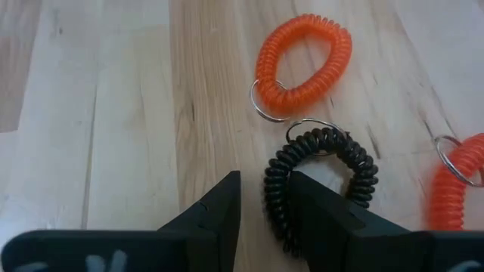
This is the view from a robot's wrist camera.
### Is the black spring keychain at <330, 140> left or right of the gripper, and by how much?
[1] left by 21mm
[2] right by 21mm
[2] right by 21mm

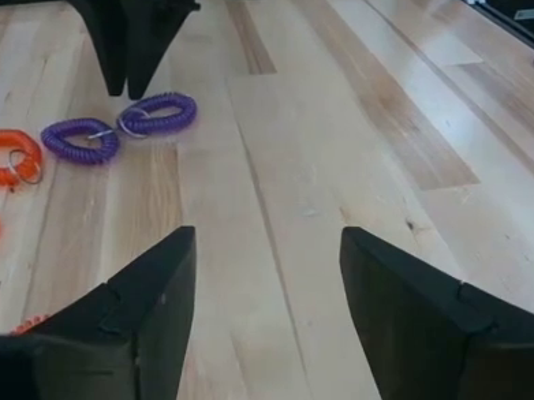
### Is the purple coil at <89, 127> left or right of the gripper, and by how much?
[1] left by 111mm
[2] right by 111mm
[1] left by 111mm

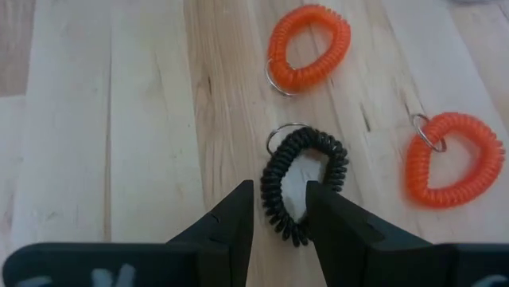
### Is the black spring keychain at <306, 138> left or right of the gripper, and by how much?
Right by 14mm.

